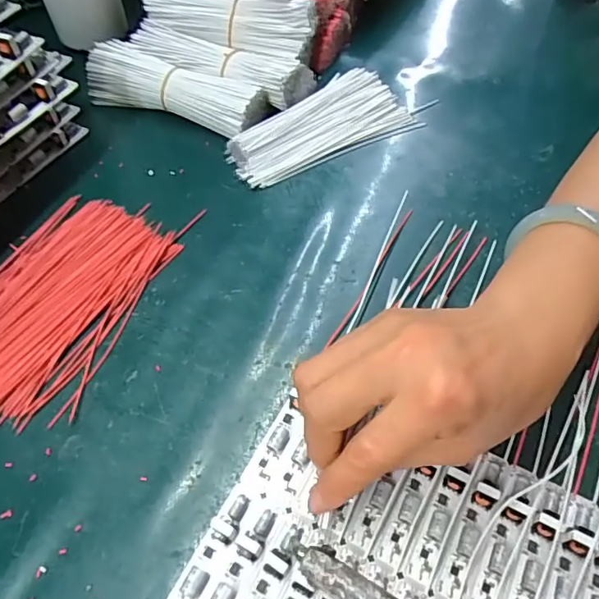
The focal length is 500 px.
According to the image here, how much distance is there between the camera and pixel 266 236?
1.132ft

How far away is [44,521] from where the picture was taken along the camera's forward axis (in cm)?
24.9

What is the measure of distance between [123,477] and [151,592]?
5.6 cm

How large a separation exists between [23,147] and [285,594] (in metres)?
0.342

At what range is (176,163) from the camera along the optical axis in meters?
0.385

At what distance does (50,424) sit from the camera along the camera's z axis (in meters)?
0.276

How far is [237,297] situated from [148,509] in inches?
5.20

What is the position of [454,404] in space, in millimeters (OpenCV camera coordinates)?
(59, 39, 188)

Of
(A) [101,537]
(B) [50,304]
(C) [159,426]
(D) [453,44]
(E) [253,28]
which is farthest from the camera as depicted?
(D) [453,44]

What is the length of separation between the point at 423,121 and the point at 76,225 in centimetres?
27.8

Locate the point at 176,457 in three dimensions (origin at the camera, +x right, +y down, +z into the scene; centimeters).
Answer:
(-6.5, 8.3, 26.6)

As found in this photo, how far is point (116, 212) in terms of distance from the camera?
0.348 meters

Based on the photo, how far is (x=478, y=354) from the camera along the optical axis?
20.3cm

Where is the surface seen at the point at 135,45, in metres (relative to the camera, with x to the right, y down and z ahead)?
(-0.134, -0.209, 0.418)

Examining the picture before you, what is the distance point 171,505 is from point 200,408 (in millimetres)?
52

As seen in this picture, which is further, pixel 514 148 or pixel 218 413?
pixel 514 148

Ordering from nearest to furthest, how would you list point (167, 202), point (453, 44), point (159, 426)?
point (159, 426)
point (167, 202)
point (453, 44)

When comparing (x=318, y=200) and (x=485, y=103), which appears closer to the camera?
(x=318, y=200)

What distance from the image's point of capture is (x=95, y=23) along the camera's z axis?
1.419ft

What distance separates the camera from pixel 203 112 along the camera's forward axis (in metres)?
0.396

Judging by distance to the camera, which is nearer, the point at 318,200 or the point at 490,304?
the point at 490,304

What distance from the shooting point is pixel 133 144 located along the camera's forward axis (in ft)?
1.300
